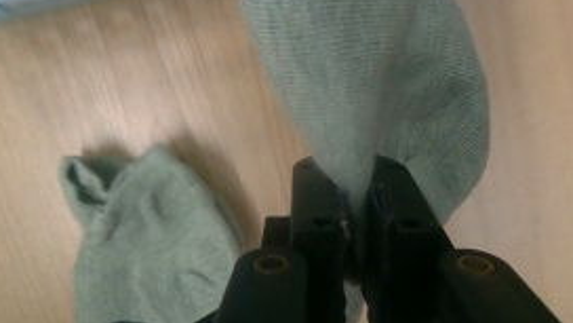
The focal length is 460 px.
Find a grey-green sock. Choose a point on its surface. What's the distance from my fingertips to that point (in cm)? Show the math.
Where the fingertips would meet: pixel (336, 199), depth: about 11.2 cm
Grey-green sock: pixel (161, 243), depth: about 19.9 cm
Forward = object depth - fingertip depth = 19.9 - 11.2 = 8.7 cm
Right of the fingertips: about -6.9 cm
Down from the fingertips: about 2.4 cm
Distance = sqrt(forward^2 + right^2 + down^2) = sqrt(8.7^2 + (-6.9)^2 + 2.4^2) = 11.4 cm
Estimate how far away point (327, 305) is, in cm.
7.7
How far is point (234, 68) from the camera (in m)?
0.19
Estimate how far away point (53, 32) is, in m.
0.18
